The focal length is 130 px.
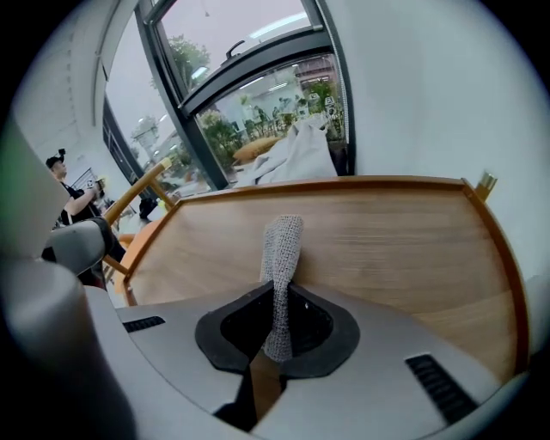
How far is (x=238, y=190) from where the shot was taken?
233 mm

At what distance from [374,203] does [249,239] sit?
15.7cm

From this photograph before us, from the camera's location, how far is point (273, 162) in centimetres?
50.2

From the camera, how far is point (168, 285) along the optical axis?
0.147 meters

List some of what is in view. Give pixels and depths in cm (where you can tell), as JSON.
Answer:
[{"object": "person", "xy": [74, 193]}, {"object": "cloth", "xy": [281, 244], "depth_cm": 10.6}]

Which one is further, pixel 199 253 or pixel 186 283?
pixel 199 253

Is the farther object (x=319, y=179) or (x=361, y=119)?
(x=361, y=119)

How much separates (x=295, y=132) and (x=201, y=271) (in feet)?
1.611

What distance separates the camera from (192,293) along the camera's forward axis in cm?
12.9

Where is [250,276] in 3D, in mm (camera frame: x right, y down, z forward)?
(-31, 59, 125)

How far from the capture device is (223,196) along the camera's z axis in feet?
0.827

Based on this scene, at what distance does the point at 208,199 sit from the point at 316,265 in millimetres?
275

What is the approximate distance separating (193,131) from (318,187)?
0.933 metres

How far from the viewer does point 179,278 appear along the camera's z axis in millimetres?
151

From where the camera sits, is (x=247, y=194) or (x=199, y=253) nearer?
(x=199, y=253)

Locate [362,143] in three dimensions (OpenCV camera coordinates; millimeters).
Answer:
(278, -254, 364)

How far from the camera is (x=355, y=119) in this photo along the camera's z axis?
1.156 feet

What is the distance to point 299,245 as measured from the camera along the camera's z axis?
0.109 m
